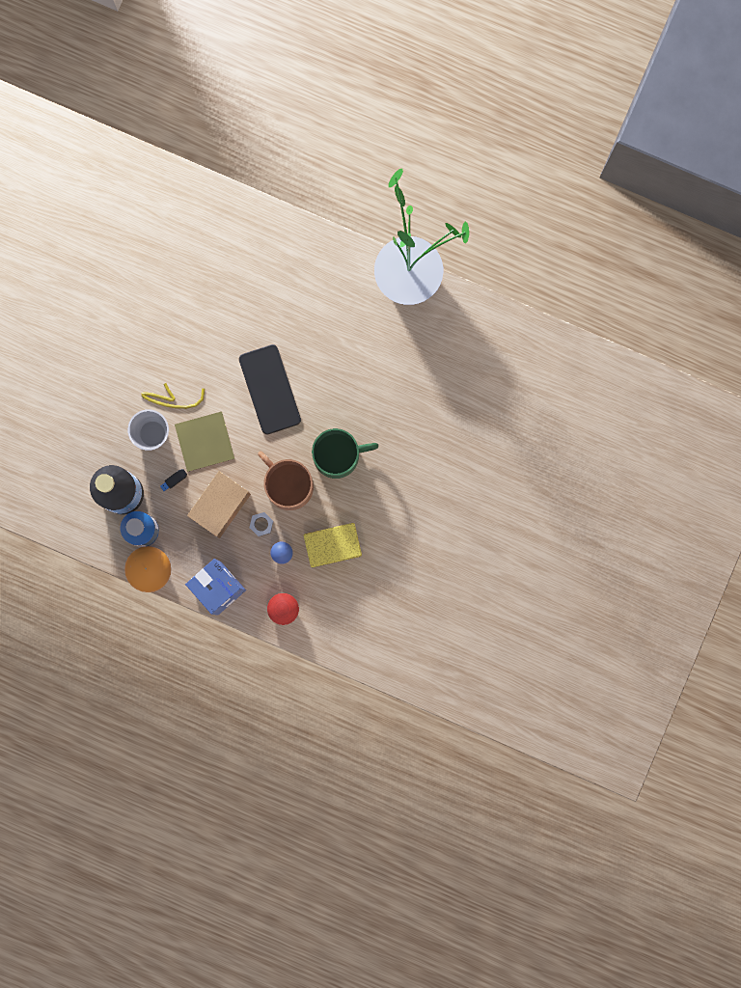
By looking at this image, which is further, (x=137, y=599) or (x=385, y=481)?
(x=137, y=599)

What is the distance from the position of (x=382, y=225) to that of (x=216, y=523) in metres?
1.283

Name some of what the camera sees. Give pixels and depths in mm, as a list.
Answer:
- tile [205, 441]: 4334 mm
- sponge [332, 545]: 4294 mm

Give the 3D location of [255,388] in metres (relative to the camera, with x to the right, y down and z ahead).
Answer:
(-0.207, -0.190, 4.335)

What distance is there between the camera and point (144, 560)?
167.36 inches

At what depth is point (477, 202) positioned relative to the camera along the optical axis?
209.35 inches

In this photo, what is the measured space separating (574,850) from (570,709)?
1.007 metres

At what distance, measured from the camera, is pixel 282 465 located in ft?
14.179

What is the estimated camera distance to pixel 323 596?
432.1 centimetres

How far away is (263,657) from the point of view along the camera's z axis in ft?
17.253

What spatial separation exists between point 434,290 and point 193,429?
50.3 cm

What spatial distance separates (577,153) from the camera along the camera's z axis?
209.59 inches

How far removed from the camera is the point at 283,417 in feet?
14.211

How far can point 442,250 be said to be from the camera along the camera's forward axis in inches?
209.10

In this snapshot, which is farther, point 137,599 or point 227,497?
point 137,599

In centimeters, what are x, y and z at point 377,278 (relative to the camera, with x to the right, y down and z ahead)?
(1.3, -37.9, 424.4)

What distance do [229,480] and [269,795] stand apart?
1.203 m
